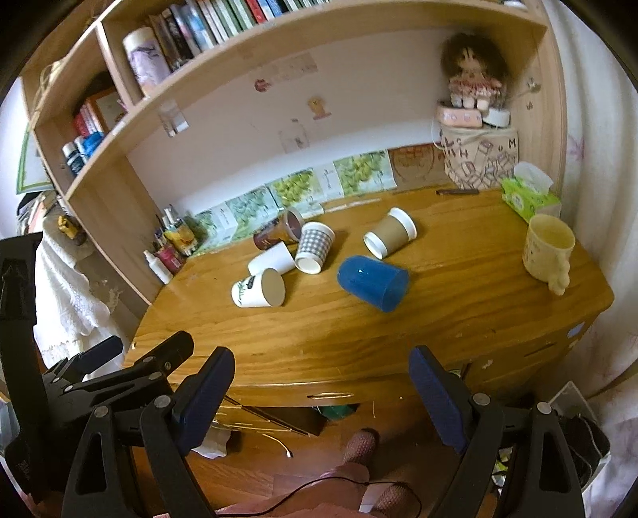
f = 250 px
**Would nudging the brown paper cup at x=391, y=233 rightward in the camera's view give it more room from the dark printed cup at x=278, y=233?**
yes

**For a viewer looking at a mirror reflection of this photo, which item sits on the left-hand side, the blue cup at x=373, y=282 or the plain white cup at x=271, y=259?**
the blue cup

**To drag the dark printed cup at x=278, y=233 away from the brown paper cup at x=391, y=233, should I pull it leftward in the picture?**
yes

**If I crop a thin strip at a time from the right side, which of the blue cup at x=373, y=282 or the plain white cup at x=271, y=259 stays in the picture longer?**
the plain white cup

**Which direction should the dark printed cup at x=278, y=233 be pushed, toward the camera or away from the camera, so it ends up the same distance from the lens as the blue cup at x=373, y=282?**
toward the camera

